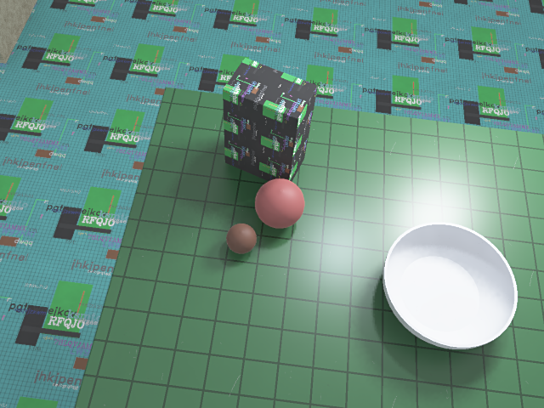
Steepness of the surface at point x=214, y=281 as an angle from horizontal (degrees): 0
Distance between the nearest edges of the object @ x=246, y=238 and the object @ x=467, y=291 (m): 0.17
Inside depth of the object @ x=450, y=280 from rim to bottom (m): 0.04
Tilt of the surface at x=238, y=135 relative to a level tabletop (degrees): 90
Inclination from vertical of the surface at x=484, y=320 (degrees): 55
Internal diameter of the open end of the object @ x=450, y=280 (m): 0.16
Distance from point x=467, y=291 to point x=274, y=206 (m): 0.28
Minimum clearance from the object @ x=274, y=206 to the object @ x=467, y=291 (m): 0.12
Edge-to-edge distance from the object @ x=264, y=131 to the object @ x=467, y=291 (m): 0.17
